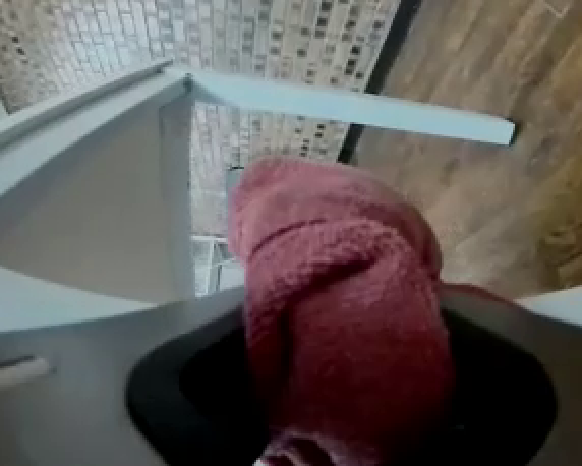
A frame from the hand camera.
Give the 3D distance separating the bunched cloth seen at [332, 271] and the point at [257, 202]. (Unit: meters) Number only.
Answer: 0.035
Of the point at [509, 167] and the bunched cloth seen at [332, 271], which is a longer way from the camera?
Answer: point at [509, 167]
Camera-to-point at [505, 153] range in meters? Number only.
Answer: 0.591
What is the depth value of the point at [515, 196] in meters? Number only.
Answer: 0.578
Hey, which is nearer the camera, the point at [505, 228] or the point at [98, 62]?
Answer: point at [505, 228]
For this image, determine the depth of the point at [257, 202]. (Unit: meters) Number only.
Answer: 0.101
